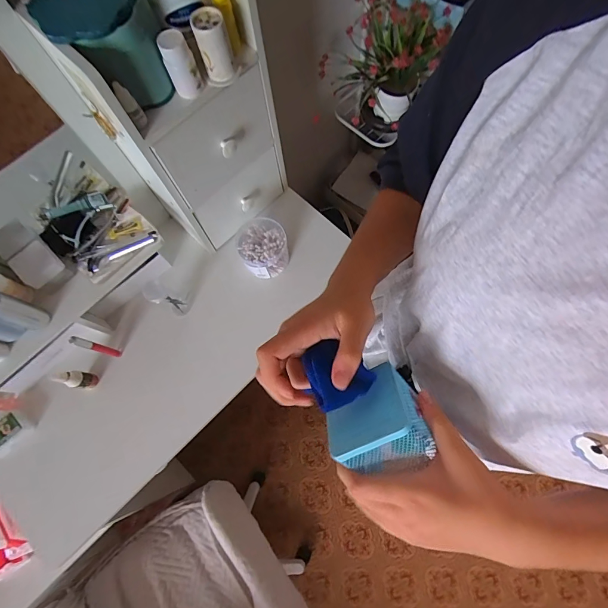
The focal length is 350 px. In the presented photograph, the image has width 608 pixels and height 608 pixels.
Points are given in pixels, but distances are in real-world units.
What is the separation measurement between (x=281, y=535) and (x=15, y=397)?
983 millimetres

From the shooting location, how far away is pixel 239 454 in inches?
50.87

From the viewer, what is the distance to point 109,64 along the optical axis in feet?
1.395

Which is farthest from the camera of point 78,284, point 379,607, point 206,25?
point 379,607

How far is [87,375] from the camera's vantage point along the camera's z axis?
26.69 inches

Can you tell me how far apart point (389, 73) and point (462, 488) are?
856mm

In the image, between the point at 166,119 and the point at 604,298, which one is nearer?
the point at 604,298

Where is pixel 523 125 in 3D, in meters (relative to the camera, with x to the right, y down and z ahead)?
(0.132, -0.106, 0.209)

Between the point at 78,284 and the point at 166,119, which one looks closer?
the point at 166,119

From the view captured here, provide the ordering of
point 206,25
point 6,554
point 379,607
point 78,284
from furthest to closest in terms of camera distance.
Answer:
1. point 379,607
2. point 6,554
3. point 78,284
4. point 206,25

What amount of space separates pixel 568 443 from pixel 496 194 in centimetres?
16.9

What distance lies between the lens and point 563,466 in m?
0.230

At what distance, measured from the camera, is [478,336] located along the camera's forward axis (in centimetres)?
25.5

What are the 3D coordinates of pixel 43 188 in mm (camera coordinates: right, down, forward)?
(-541, -239, 769)

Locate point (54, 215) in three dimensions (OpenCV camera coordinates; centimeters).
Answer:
(-44.3, -15.6, 65.4)

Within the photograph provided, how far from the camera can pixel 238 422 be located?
1.293 metres

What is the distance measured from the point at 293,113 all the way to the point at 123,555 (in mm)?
1202

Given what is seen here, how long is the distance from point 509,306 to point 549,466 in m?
0.125

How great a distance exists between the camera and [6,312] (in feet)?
1.809

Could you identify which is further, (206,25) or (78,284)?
(78,284)

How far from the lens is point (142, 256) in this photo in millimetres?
647

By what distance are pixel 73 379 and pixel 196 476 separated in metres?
0.759

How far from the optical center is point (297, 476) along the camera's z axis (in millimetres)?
1308
